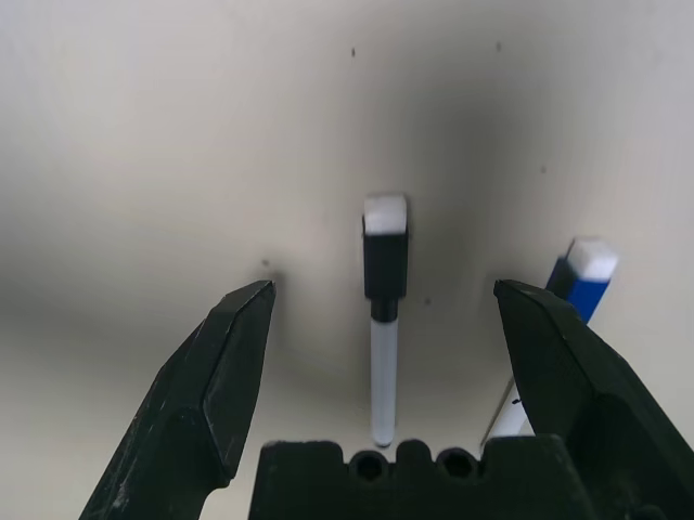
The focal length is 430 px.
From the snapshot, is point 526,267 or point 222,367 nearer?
point 222,367

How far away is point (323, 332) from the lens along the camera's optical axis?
14.2cm

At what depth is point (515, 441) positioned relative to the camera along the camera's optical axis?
0.063m

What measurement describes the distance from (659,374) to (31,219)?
21.3 cm

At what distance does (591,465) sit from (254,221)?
95 mm

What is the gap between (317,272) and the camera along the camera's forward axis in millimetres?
129

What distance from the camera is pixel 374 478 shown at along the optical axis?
0.211 ft

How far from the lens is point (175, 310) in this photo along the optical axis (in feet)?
0.447

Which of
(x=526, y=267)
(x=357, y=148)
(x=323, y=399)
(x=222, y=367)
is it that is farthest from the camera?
(x=323, y=399)

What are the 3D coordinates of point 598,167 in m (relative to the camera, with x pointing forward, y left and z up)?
(0.112, -0.067, 0.024)

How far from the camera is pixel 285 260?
0.415ft

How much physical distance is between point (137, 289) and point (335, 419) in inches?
3.49

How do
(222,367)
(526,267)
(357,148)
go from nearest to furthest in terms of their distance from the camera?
1. (222,367)
2. (357,148)
3. (526,267)

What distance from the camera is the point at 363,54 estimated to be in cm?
9.6

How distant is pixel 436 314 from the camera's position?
139 millimetres

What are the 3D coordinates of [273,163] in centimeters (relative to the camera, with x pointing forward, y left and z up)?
(11.0, 1.8, 2.5)

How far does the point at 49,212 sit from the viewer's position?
0.117 metres

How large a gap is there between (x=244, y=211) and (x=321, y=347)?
2.18 inches

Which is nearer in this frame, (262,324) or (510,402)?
(262,324)

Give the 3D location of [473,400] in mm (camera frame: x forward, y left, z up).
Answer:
(162, -50, -54)

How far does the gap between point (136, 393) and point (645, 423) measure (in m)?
0.156

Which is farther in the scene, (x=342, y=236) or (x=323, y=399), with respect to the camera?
(x=323, y=399)

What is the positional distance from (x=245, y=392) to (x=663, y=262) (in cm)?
12.7
